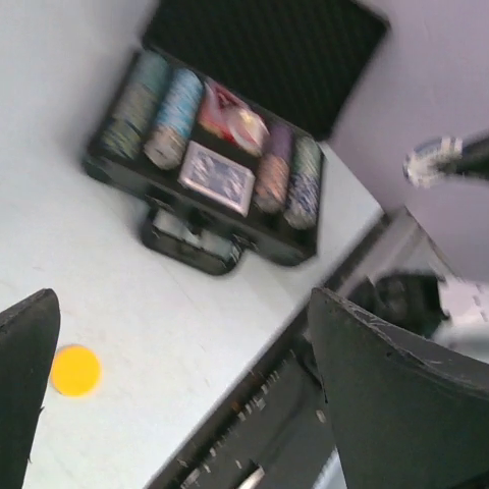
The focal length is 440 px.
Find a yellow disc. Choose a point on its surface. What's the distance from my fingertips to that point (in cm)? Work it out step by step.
Where the fingertips would meet: pixel (183, 298), depth ≈ 14.9 cm
Yellow disc: pixel (75, 370), depth ≈ 44.7 cm
Forward = object depth - fingertip depth = 44.7 - 14.9 = 29.8 cm
Right of the fingertips ≈ -11.3 cm
Down from the fingertips ≈ 10.9 cm
Total distance = sqrt(forward^2 + right^2 + down^2) = sqrt(29.8^2 + (-11.3)^2 + 10.9^2) = 33.7 cm
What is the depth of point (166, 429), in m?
0.46
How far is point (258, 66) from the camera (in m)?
0.64
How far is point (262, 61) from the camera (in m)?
0.64
